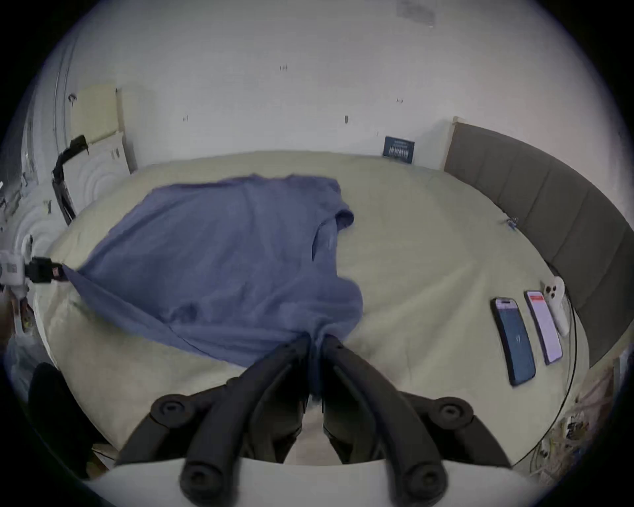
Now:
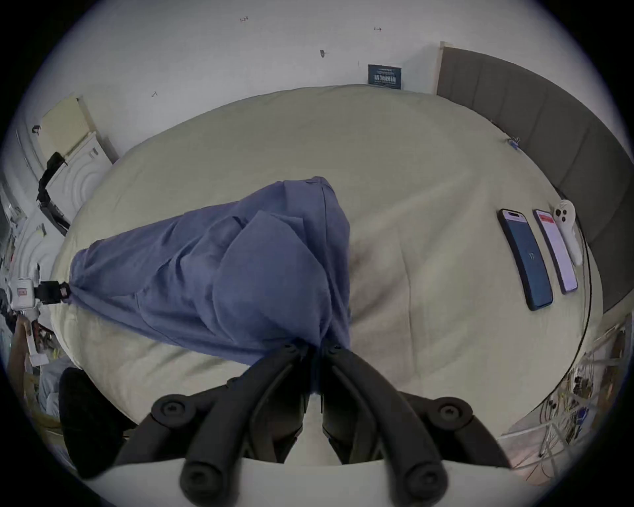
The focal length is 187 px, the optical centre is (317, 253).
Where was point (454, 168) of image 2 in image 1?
[458, 262]
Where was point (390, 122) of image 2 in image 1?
[405, 208]
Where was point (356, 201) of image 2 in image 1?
[371, 296]
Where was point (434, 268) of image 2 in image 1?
[430, 361]
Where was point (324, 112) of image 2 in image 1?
[346, 188]
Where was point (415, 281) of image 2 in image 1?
[413, 373]
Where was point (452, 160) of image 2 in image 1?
[457, 253]
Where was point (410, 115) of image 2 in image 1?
[423, 199]
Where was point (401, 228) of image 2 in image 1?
[407, 325]
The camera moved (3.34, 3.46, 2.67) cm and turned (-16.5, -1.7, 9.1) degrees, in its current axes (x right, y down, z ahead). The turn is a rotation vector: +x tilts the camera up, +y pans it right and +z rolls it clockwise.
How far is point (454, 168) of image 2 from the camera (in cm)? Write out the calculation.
Same point in image 1: (458, 262)
Lens distortion: too large to triangulate
Depth by eye ~ 22.8 cm
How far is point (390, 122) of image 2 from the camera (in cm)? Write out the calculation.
Same point in image 1: (405, 208)
Lens distortion: too large to triangulate
Depth by eye ~ 32.1 cm
